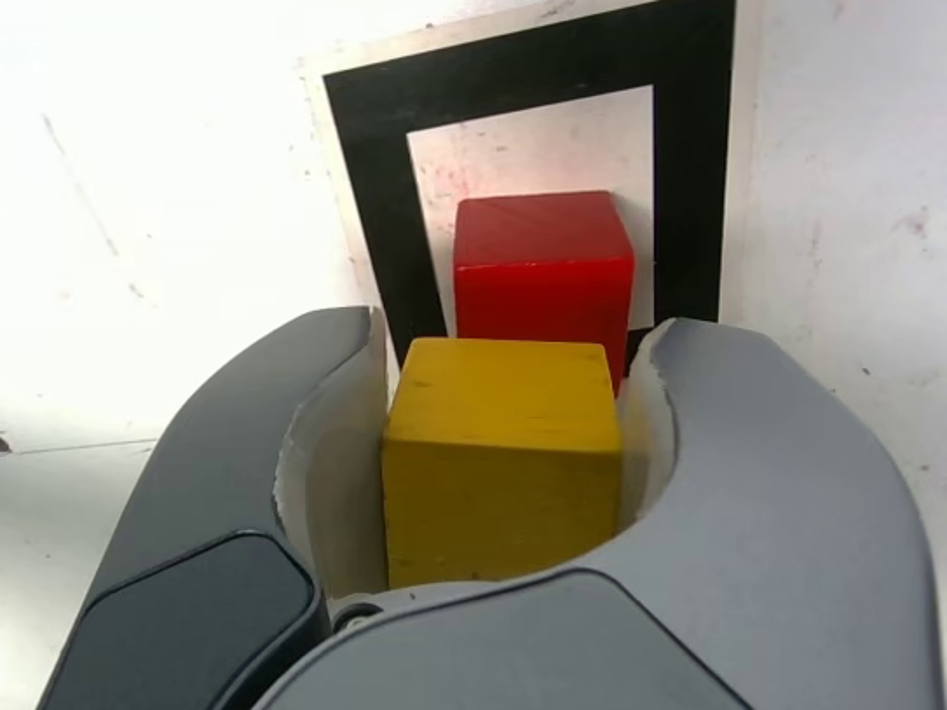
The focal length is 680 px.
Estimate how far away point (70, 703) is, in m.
0.060
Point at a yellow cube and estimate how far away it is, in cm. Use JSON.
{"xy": [499, 456], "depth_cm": 11.1}
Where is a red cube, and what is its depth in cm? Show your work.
Location: (543, 269)
Edge pixels: (454, 275), (631, 289)
Size in pixels = √((631 − 454)² + (289 − 275)²) = 178 px
True size ≈ 4.0 cm
Depth = focal length × true size / size in pixels = 680 × 4.0 / 178 = 15.3 cm
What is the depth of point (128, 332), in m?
0.226
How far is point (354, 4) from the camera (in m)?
0.161
